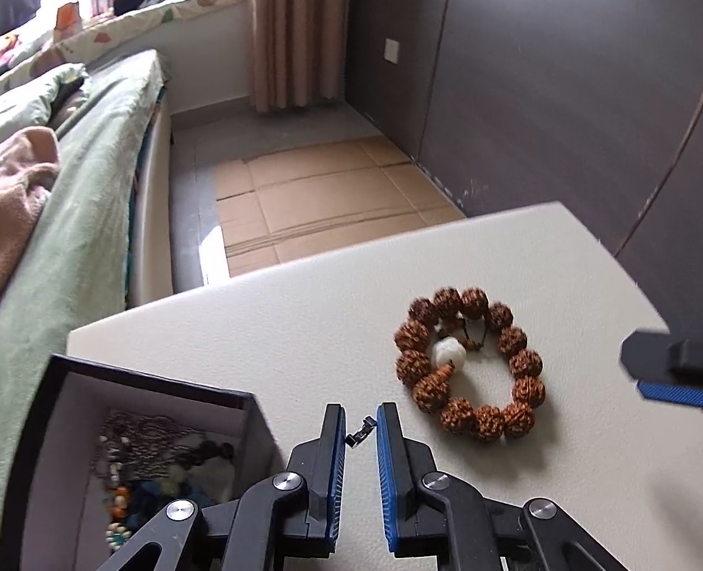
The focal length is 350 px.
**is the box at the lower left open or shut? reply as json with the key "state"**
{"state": "open"}

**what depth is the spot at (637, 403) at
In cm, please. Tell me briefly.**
The depth is 16.4 centimeters.

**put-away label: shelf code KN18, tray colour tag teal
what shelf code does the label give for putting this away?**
the shelf code is KN18.

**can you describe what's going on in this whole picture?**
a black gripper is reaching over a pale tabletop with a brown beaded bracelet on it and a box of jewellery at the lower left. behind the table there's a bed with a green cover, some flattened cardboard on the floor, a curtain and a dark wall.

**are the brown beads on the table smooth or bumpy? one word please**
bumpy

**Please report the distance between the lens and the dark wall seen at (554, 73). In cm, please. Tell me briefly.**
Maybe 53.2 centimeters.

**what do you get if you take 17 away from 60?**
that leaves 43

